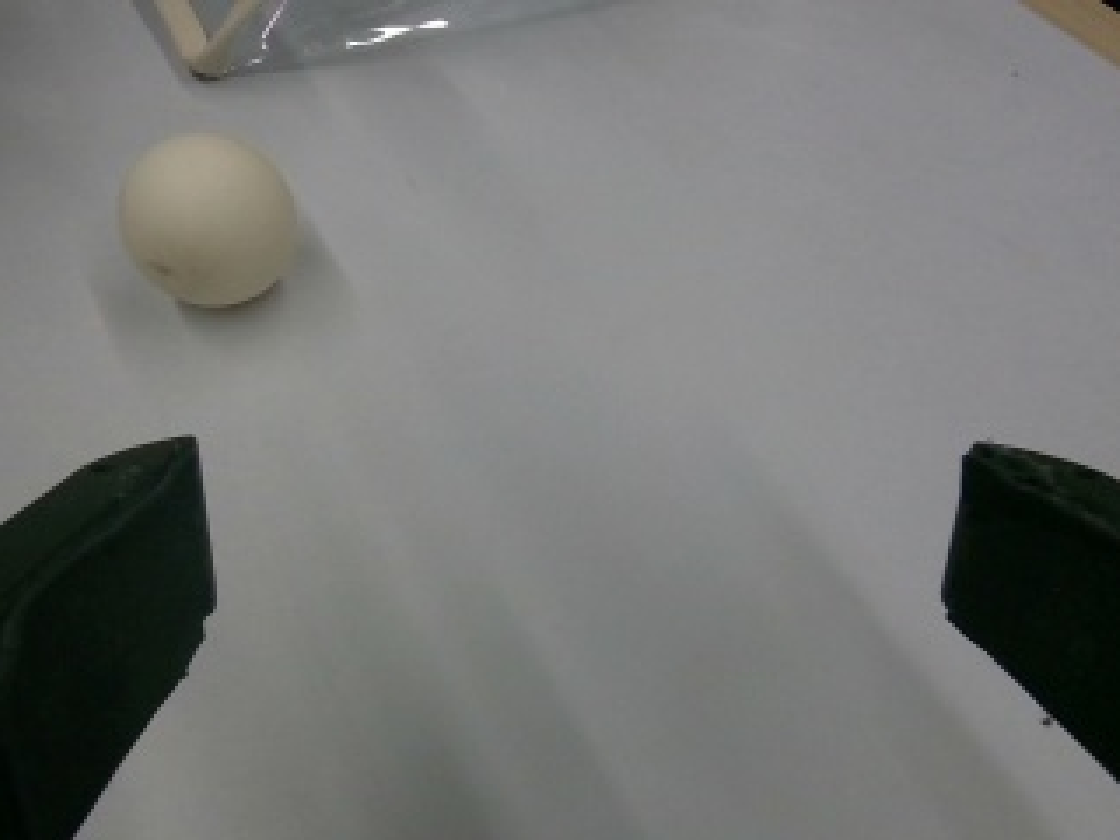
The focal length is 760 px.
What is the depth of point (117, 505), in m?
0.07
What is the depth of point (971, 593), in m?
0.09
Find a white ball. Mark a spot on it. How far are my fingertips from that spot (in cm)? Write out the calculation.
Where the fingertips would meet: pixel (573, 463), depth ≈ 11.2 cm
White ball: pixel (208, 215), depth ≈ 16.4 cm
Ahead = object depth - fingertip depth = 16.4 - 11.2 = 5.2 cm
Right of the fingertips ≈ -7.5 cm
Down from the fingertips ≈ -5.0 cm
Straight-line distance = sqrt(ahead^2 + right^2 + down^2) = sqrt(5.2^2 + (-7.5)^2 + (-5.0)^2) = 10.4 cm
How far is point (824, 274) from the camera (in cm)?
22.2
